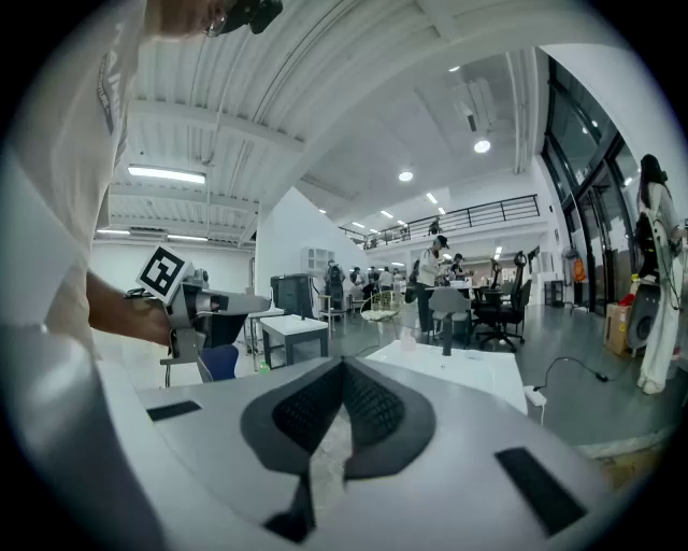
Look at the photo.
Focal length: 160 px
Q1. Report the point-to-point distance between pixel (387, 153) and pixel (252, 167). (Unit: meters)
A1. ~4.77 meters

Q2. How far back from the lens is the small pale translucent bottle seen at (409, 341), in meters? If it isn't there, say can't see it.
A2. ~0.76 meters

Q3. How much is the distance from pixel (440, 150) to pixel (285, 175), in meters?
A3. ~5.53 meters

